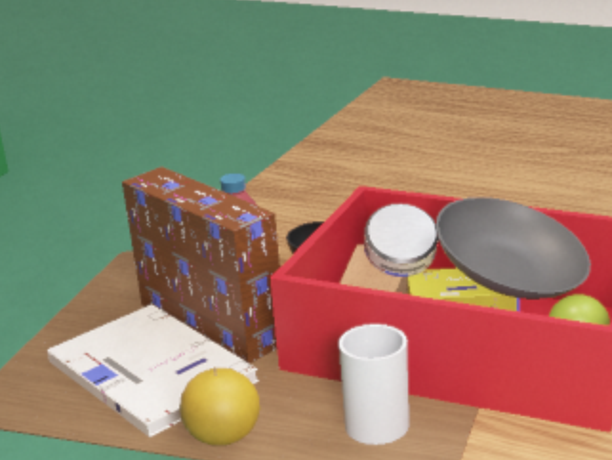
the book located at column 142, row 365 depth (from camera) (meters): 1.28
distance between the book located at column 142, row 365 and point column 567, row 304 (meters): 0.49
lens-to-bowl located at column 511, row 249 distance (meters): 1.31
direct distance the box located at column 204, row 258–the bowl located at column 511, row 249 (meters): 0.36
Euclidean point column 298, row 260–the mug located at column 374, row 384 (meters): 0.21
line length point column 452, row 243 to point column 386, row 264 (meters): 0.08
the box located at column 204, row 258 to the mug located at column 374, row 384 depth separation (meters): 0.18
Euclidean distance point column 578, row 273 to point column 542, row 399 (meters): 0.17
